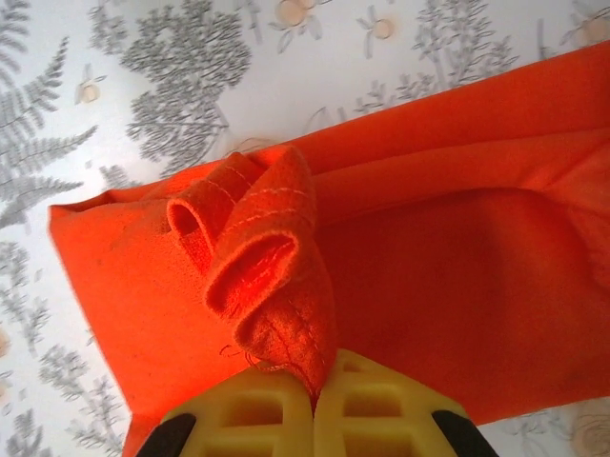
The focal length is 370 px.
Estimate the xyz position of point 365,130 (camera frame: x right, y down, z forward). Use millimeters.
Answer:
(25, -43, 163)

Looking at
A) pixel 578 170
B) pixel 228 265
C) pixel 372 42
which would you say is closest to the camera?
pixel 228 265

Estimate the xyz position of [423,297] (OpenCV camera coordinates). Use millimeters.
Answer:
(50, 30, 159)

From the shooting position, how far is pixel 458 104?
0.527ft

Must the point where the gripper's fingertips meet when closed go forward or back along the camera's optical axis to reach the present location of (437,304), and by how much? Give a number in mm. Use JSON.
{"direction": "forward", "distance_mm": 66}

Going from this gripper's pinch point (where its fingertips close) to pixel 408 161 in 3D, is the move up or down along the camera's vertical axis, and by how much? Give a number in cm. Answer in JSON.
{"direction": "up", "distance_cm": 6.3}

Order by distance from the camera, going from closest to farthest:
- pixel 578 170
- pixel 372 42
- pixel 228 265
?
pixel 228 265, pixel 578 170, pixel 372 42

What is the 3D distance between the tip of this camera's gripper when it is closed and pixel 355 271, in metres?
0.068

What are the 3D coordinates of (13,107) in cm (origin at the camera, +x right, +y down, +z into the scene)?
(-14.2, -5.8, 17.7)

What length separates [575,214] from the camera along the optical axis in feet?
0.499

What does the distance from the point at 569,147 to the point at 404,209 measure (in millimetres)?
69

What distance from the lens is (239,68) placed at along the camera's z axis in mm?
171

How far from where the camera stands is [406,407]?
6.5 cm

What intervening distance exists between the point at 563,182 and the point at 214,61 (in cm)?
15.9

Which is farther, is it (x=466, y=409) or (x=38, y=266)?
(x=38, y=266)

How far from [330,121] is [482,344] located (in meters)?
0.119

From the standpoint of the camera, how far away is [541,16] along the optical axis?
0.535ft

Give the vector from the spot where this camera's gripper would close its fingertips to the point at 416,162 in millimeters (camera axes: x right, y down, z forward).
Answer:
(42, -62, 56)

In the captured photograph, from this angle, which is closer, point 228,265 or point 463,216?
point 228,265

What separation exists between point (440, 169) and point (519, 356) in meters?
0.088

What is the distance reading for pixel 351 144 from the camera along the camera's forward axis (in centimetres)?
16.3

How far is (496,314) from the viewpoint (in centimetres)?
15.9

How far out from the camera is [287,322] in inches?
2.68

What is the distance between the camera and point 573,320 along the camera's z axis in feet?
0.518

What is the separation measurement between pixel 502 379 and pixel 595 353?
4.1 cm

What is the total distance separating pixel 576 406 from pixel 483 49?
174mm

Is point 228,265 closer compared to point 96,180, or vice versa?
point 228,265
